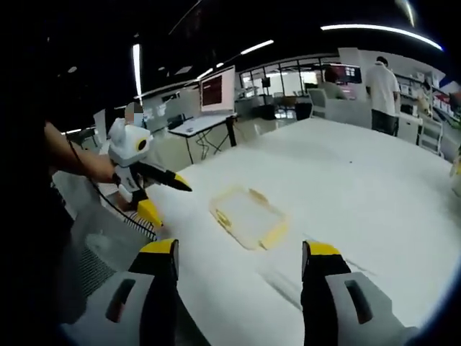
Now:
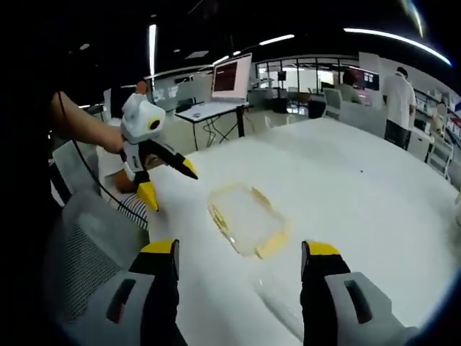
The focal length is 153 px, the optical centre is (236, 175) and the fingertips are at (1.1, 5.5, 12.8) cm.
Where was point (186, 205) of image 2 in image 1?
[188, 214]
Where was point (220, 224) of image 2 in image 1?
[224, 224]
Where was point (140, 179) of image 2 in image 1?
[138, 197]
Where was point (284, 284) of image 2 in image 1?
[289, 269]
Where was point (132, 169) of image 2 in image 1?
[129, 190]
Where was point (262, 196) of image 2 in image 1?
[260, 195]
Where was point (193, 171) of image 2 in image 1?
[187, 184]
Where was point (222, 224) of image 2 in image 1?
[226, 223]
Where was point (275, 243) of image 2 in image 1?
[276, 235]
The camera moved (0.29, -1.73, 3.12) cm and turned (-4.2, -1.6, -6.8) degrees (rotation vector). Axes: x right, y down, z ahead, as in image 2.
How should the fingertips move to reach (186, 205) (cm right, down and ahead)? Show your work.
In image 1: (188, 214)
Lens distortion: small
With the camera's turn undone = (188, 214) rotated by (4.2, 1.6, 6.8) degrees = (190, 196)
Shift in y = 196 − 205 = -9 px, too small to triangulate
Depth ≈ 34.6 cm
Right of the camera ≈ -11.9 cm
Down from the camera ≈ 7.2 cm
Offset = (right, down, depth) − fingertips = (-11.9, 7.2, 34.6) − (1.1, 5.5, 12.8) = (-13.0, 1.7, 21.8) cm
Between the fingers? no
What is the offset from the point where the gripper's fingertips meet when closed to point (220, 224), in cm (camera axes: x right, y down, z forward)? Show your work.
In image 1: (224, 224)
Lens distortion: small
With the camera's turn undone = (224, 224) rotated by (4.2, 1.6, 6.8) degrees = (224, 210)
Shift in y = 210 − 224 = -14 px
Pixels from centre = 210 − 175 = 35 px
Depth = (focal length × move down − pixels from centre × move ahead) ÷ shift = (153 × (-1.73) − 35 × 3.12) ÷ (-14) = (-264.69 − 109.2) ÷ (-14) = -373.89 ÷ (-14) = 26.7 cm
Right of the camera ≈ -2.8 cm
Down from the camera ≈ 8.9 cm
Offset = (right, down, depth) − fingertips = (-2.8, 8.9, 26.7) − (1.1, 5.5, 12.8) = (-3.9, 3.4, 13.9) cm
Between the fingers? no
